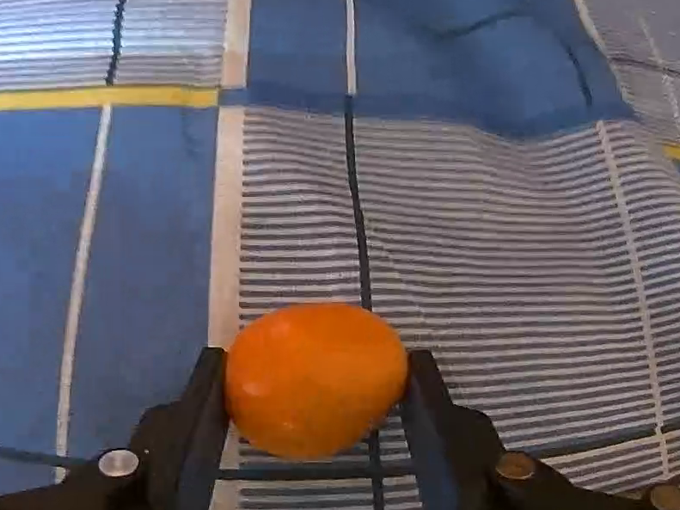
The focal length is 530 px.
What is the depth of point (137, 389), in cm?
11.9
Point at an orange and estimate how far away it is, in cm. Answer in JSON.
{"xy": [315, 376], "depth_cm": 10.2}
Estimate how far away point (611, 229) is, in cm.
15.5
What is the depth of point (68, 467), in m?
0.106
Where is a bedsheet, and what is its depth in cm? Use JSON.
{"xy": [71, 124], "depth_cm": 15.0}
